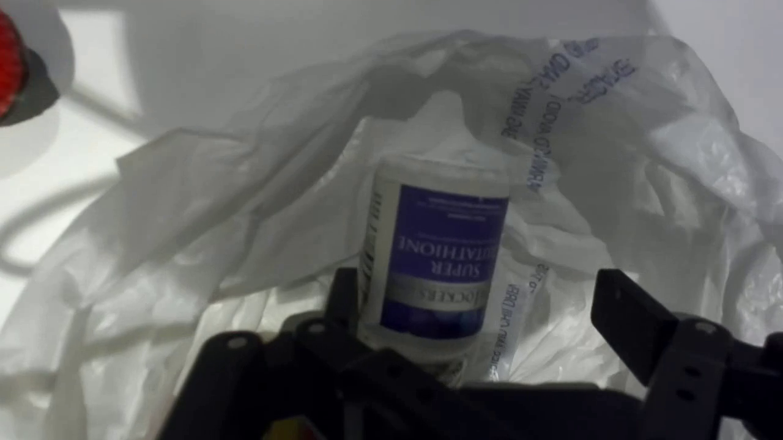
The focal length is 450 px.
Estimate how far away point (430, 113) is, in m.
0.160
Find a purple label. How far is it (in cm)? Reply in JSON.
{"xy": [437, 256], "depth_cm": 14.0}
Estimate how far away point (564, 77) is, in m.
0.139
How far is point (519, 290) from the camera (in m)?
0.195
